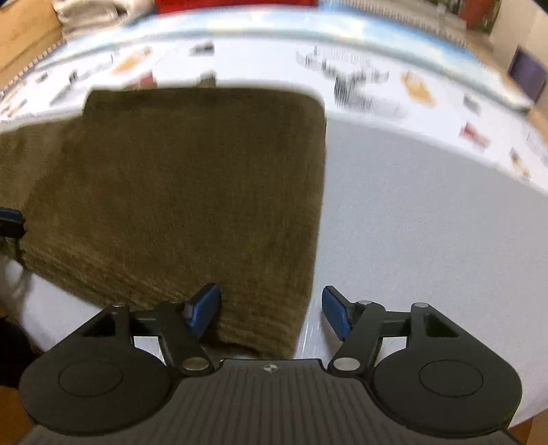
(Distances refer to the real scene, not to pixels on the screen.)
- the spot at pixel (x=455, y=122)–the spot at pixel (x=417, y=418) distance: 45.6 cm
- the spot at pixel (x=417, y=418) distance from viewpoint: 3.5 cm
- farther target (the spot at pixel (x=359, y=98), the spot at pixel (x=327, y=219)): The spot at pixel (x=359, y=98)
- which farther the spot at pixel (x=419, y=237) or the spot at pixel (x=455, y=122): The spot at pixel (x=455, y=122)
- viewer distance to the spot at pixel (x=420, y=354): 5.5 cm
- measured depth of the spot at pixel (x=365, y=281): 17.6 cm
- Euclidean distance the spot at pixel (x=359, y=98) to the spot at pixel (x=420, y=354): 40.4 cm
- the spot at pixel (x=365, y=281) → the spot at pixel (x=419, y=237) length: 7.0 cm
